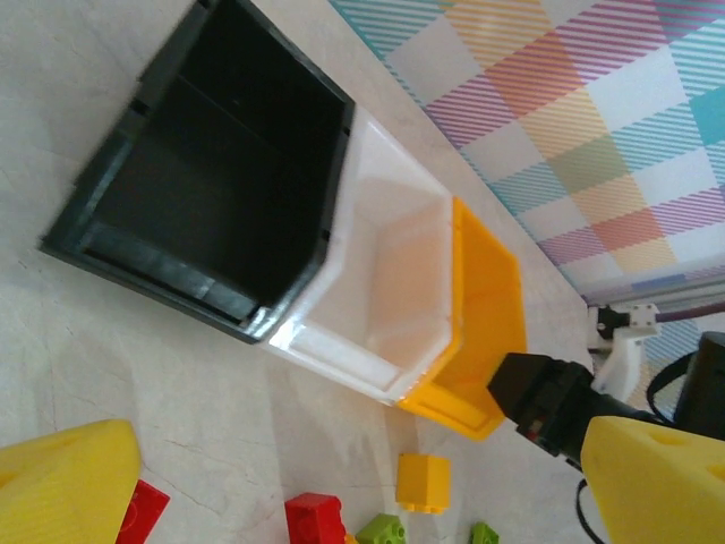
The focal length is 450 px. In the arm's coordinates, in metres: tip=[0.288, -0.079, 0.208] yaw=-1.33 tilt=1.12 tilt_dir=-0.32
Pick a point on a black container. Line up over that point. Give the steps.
Black container: pixel (199, 206)
Spot straight below the gripper: (61, 456)
Error right in the image: about 0.044 m
Error up in the image: about 0.154 m
Image right, in the arm's axes = (cos(yaw), sin(yaw)) = (cos(-1.33), sin(-1.33)) = (0.238, -0.971)
Image up, in the arm's axes = (-sin(yaw), cos(yaw)) = (0.971, 0.238)
Move = error right * image right + error up * image up = 0.044 * (0.238, -0.971) + 0.154 * (0.971, 0.238) = (0.160, -0.006) m
Goal = tip + move = (0.288, -0.079) + (0.160, -0.006) = (0.448, -0.085) m
Distance to move = sqrt(0.160^2 + (-0.006)^2) = 0.160 m
Lined up to begin with (within 0.02 m)? 0.160 >= 0.02, so no
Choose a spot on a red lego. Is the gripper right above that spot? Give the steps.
Red lego: pixel (313, 515)
Spot straight below the gripper: (61, 456)
Error right in the image: about 0.137 m
Error up in the image: about -0.033 m
Image right, in the arm's axes = (cos(yaw), sin(yaw)) = (cos(-1.33), sin(-1.33)) = (0.238, -0.971)
Image up, in the arm's axes = (-sin(yaw), cos(yaw)) = (0.971, 0.238)
Move = error right * image right + error up * image up = 0.137 * (0.238, -0.971) + (-0.033) * (0.971, 0.238) = (0.001, -0.141) m
Goal = tip + move = (0.288, -0.079) + (0.001, -0.141) = (0.289, -0.220) m
Distance to move = sqrt(0.001^2 + (-0.141)^2) = 0.141 m
Lined up (within 0.02 m)? 0.141 >= 0.02, so no
